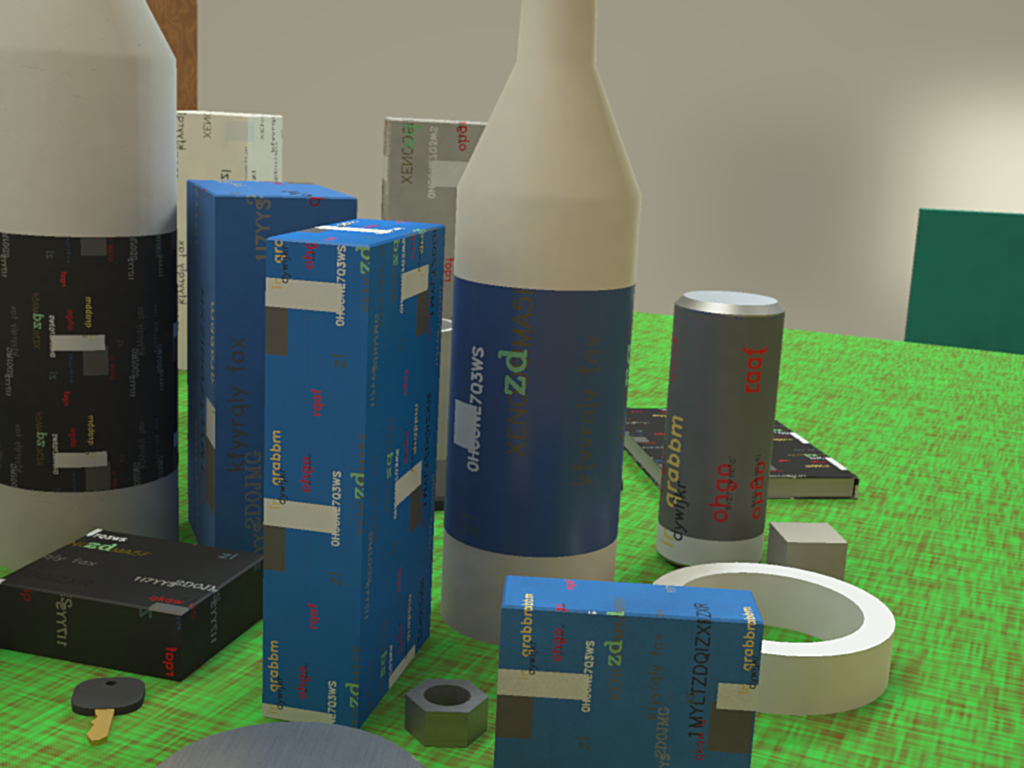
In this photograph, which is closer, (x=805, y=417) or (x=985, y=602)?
(x=985, y=602)

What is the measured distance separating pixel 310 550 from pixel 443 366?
34.3 centimetres

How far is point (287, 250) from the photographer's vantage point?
0.423 metres

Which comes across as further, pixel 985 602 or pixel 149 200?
pixel 985 602

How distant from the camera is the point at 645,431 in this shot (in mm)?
846

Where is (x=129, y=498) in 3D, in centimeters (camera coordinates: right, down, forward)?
(-17.6, 5.3, 58.8)

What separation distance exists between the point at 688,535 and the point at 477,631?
13.5cm

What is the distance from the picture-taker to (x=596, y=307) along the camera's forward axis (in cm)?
50.7

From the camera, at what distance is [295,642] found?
45.1 centimetres

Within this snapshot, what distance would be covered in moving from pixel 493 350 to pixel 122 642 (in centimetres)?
18.1

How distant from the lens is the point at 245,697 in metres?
0.476

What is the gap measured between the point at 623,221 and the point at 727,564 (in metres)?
0.167

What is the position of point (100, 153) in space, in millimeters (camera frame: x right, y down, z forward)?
(-176, -99, 549)

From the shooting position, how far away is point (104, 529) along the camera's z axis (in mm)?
584

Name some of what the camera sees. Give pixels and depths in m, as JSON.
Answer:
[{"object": "box", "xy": [132, 603], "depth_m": 0.485}, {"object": "key", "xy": [106, 703], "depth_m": 0.459}]

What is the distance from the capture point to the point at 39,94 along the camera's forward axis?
538 millimetres

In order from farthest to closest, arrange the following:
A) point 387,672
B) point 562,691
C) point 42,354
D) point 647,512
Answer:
point 647,512, point 42,354, point 387,672, point 562,691

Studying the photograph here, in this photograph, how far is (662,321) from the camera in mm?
1389
